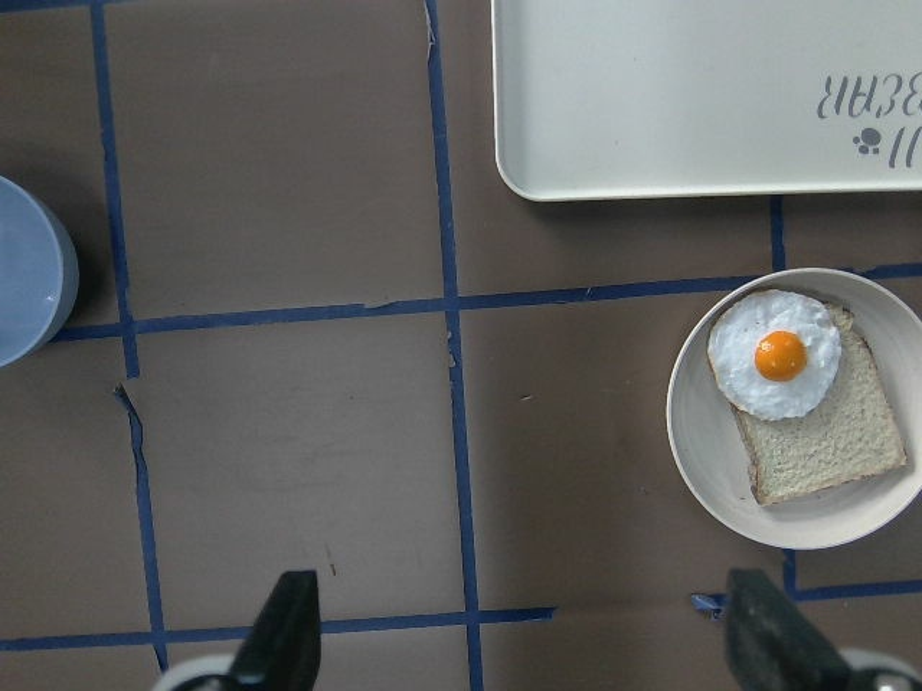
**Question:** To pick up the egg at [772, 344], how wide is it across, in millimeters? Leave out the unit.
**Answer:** 92

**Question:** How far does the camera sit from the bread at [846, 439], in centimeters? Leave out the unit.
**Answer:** 47.2

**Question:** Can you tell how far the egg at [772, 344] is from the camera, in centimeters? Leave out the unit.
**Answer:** 45.4

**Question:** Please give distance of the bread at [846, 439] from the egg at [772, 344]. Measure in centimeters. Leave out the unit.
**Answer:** 9.2

